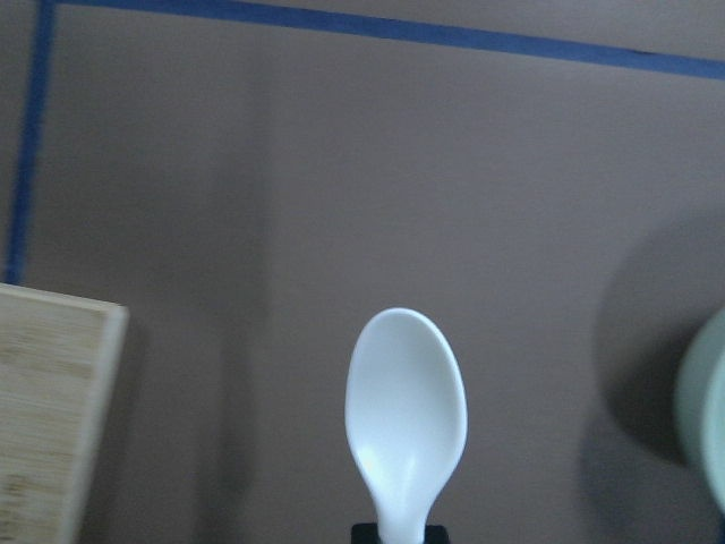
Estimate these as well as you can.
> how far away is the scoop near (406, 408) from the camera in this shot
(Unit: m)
That's 0.158 m.
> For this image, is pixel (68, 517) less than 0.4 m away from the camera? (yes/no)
Yes.
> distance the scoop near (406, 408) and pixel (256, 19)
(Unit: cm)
About 21.0 cm, straight-line.
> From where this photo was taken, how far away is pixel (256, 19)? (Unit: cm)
Close to 26.4 cm.
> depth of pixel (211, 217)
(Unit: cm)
Pixel (211, 217) sits about 26.7 cm away.
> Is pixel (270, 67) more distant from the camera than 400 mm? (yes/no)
No.
